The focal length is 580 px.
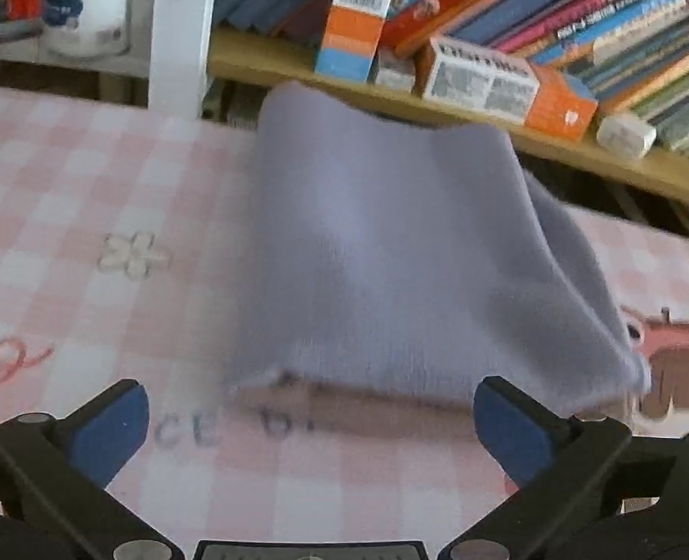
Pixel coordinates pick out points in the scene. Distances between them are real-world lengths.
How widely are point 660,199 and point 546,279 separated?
0.493 meters

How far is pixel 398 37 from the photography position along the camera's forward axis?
446mm

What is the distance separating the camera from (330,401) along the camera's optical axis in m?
0.234

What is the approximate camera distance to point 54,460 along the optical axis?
0.078m

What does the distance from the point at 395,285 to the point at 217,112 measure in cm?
27.1

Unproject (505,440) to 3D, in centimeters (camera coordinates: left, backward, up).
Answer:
(-3.6, -12.2, -3.6)

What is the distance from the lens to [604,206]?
0.622 metres

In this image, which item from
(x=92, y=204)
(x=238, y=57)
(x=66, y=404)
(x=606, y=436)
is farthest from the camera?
(x=238, y=57)

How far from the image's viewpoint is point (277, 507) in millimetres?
215

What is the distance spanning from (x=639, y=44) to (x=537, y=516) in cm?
52.0

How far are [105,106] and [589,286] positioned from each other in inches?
13.93

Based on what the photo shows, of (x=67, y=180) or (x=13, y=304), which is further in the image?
(x=67, y=180)

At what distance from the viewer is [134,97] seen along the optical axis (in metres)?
0.461

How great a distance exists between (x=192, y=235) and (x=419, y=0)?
273 millimetres

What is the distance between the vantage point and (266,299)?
23.1cm

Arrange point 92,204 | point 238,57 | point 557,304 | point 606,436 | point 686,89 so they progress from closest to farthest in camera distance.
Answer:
point 606,436 → point 557,304 → point 92,204 → point 238,57 → point 686,89

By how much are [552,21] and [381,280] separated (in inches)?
12.93

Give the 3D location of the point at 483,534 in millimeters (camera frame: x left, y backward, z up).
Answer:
(-18, -66, -32)

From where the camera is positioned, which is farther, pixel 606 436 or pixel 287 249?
pixel 287 249

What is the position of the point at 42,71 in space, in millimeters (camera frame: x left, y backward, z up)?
(273, -447, 187)

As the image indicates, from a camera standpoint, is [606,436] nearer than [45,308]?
Yes

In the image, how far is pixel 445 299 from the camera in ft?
0.807

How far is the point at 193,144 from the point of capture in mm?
383
